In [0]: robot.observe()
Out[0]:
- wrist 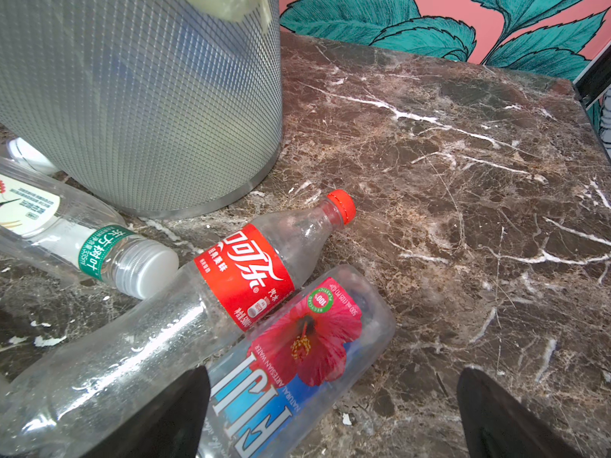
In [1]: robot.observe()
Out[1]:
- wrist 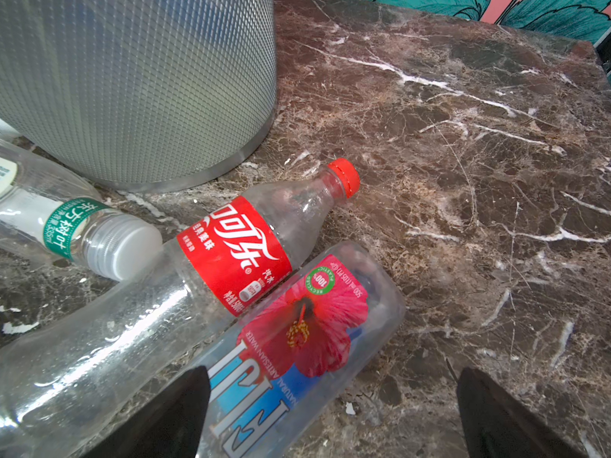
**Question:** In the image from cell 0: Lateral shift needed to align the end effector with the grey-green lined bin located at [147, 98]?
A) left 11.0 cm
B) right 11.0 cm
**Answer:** A) left 11.0 cm

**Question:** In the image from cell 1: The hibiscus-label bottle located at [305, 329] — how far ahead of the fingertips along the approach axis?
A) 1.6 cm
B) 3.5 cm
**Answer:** B) 3.5 cm

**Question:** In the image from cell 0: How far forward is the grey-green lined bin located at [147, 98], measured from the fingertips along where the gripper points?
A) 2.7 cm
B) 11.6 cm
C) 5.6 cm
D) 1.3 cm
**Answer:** B) 11.6 cm

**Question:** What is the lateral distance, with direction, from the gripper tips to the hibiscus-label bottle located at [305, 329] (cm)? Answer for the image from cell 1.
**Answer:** Left 1.1 cm

